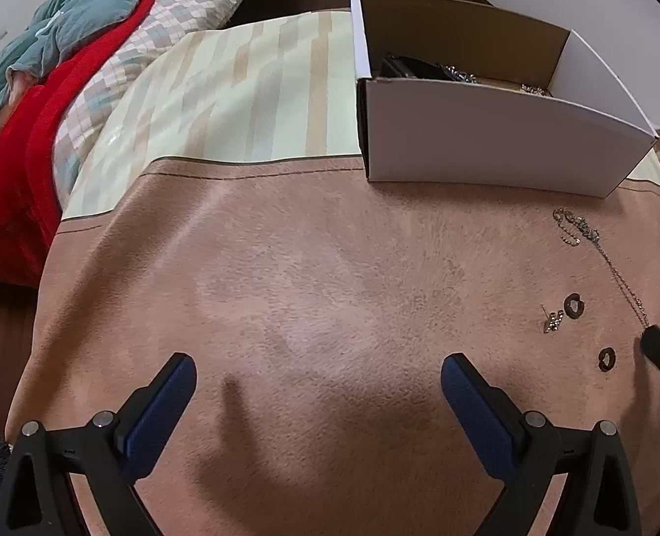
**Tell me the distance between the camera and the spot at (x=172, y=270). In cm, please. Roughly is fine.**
16 centimetres.

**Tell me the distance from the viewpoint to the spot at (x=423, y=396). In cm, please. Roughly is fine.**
12 centimetres.

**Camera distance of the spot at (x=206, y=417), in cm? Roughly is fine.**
13 centimetres.

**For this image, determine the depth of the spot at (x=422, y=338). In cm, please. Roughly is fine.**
13 centimetres.

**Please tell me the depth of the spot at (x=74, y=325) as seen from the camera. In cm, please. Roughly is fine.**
14 centimetres.

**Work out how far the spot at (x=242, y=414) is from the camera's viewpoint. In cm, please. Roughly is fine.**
13 centimetres.

